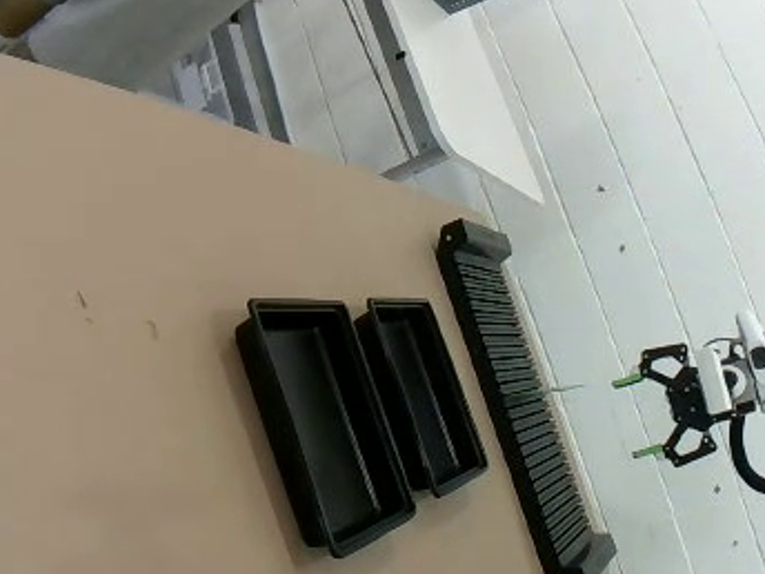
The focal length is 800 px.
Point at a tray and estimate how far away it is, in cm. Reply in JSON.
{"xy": [321, 412], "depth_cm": 62.7}
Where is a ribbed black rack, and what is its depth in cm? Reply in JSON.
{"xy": [577, 552], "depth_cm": 100.0}
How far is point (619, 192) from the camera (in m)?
2.123
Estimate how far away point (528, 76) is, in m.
2.188
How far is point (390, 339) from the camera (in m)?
0.776
